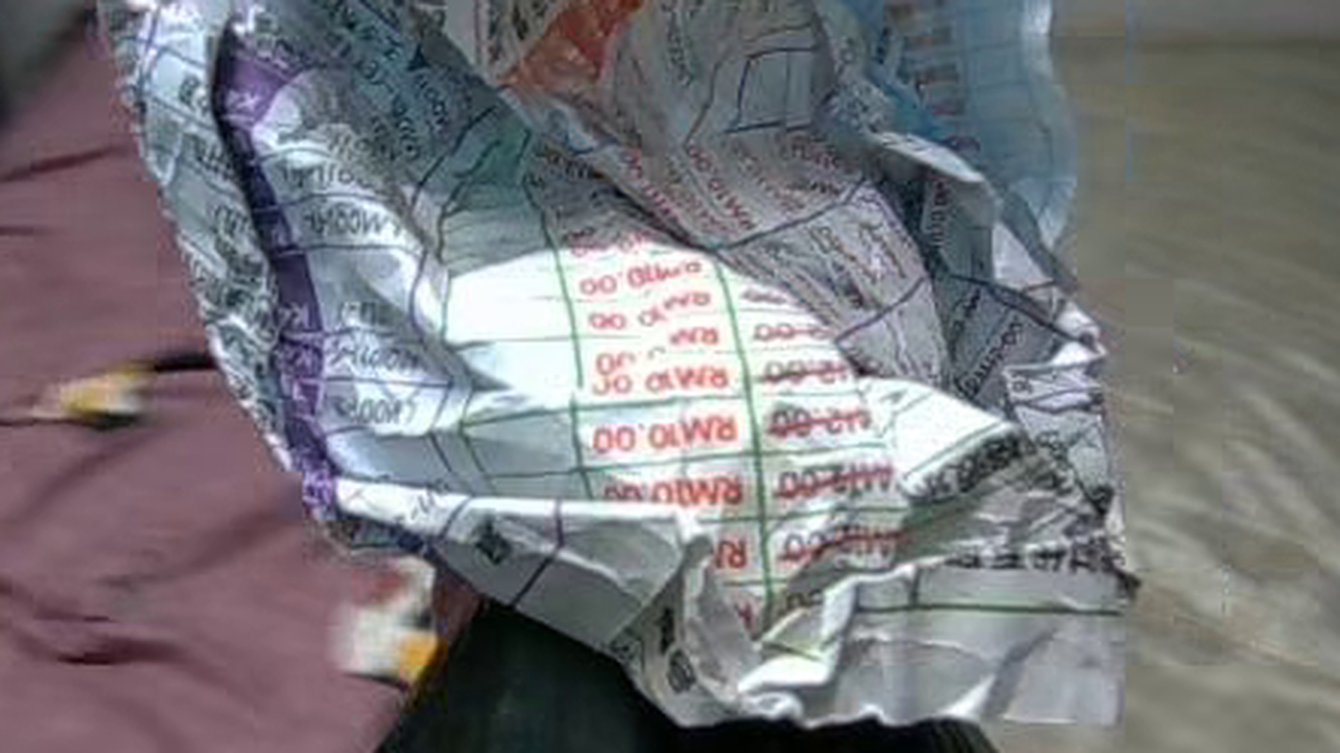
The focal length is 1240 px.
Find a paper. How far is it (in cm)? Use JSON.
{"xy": [600, 122], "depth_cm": 8.8}
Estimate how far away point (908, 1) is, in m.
0.100
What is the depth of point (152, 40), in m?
0.081
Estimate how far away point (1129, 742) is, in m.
0.569
